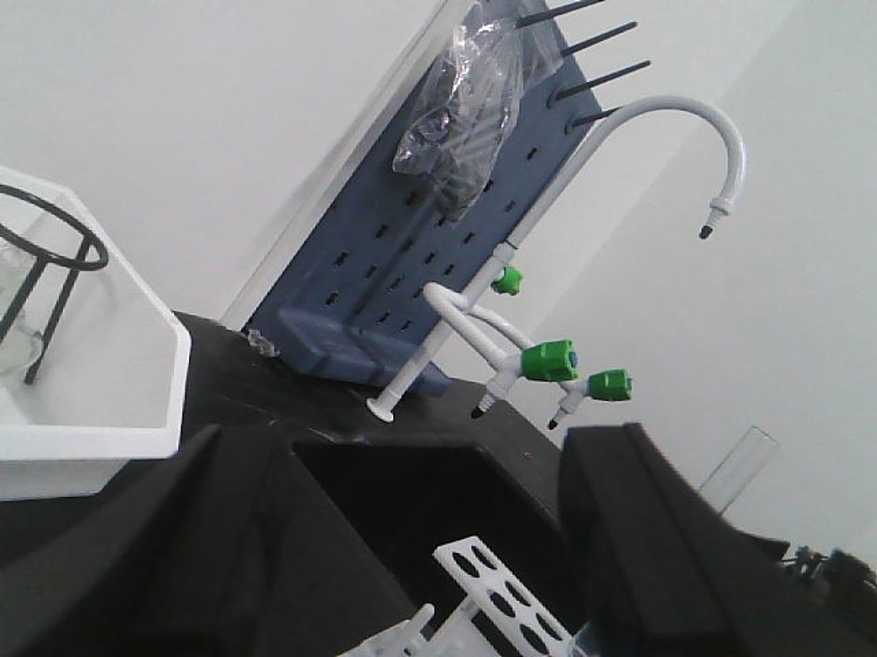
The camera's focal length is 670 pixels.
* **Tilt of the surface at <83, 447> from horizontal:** 59°
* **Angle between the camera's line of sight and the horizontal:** 9°
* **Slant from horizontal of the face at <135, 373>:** 82°
